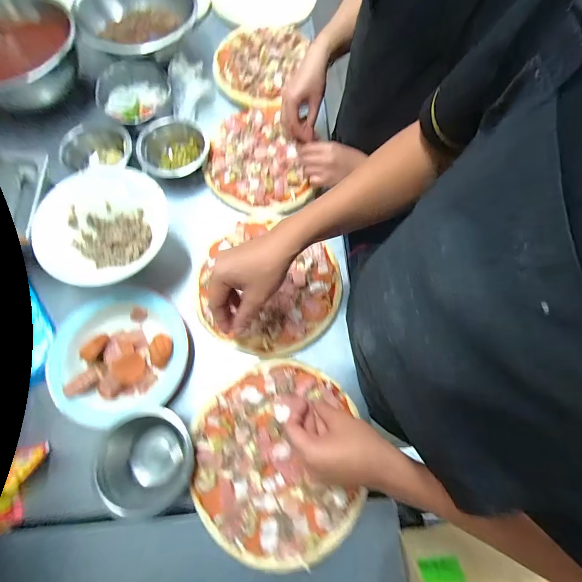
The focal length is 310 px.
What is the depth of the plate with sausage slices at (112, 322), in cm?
48.8
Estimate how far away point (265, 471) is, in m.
0.418
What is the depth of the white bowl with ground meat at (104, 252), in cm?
50.3
